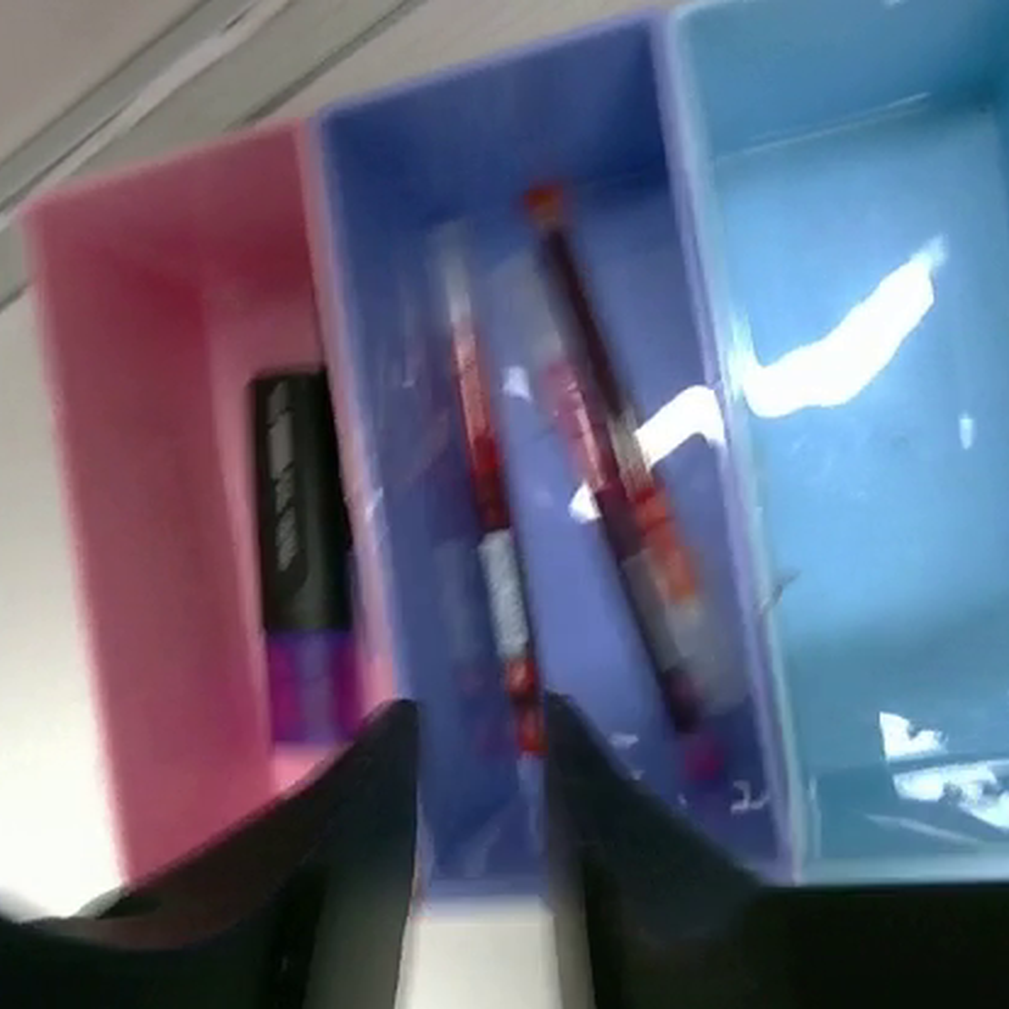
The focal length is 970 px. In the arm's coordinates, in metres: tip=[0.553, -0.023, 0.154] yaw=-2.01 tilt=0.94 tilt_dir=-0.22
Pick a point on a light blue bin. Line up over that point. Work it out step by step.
Light blue bin: pixel (966, 534)
Going straight down, the gripper lands at: (613, 679)
Offset right in the image ~ 0.085 m
Offset up in the image ~ 0.035 m
Image right, in the arm's axes = (cos(yaw), sin(yaw)) = (cos(-2.01), sin(-2.01)) = (-0.425, -0.905)
Image up, in the arm's axes = (-sin(yaw), cos(yaw)) = (0.905, -0.425)
Move = offset right * image right + offset up * image up = 0.085 * (-0.425, -0.905) + 0.035 * (0.905, -0.425) = (-0.004, -0.092) m
Goal = tip + move = (0.553, -0.023) + (-0.004, -0.092) = (0.549, -0.115) m
Length of the move = sqrt((-0.004)**2 + (-0.092)**2) = 0.092 m
Lined up already (within 0.02 m)? 0.092 >= 0.02, so no
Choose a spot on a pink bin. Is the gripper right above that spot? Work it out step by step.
Pink bin: pixel (176, 274)
Going straight down, the gripper lands at: (613, 679)
Offset right in the image ~ -0.111 m
Offset up in the image ~ 0.110 m
Image right, in the arm's axes = (cos(yaw), sin(yaw)) = (cos(-2.01), sin(-2.01)) = (-0.425, -0.905)
Image up, in the arm's axes = (-sin(yaw), cos(yaw)) = (0.905, -0.425)
Move = offset right * image right + offset up * image up = -0.111 * (-0.425, -0.905) + 0.110 * (0.905, -0.425) = (0.147, 0.054) m
Goal = tip + move = (0.553, -0.023) + (0.147, 0.054) = (0.700, 0.031) m
Length of the move = sqrt(0.147**2 + 0.054**2) = 0.157 m
Lined up (within 0.02 m)? 0.157 >= 0.02, so no
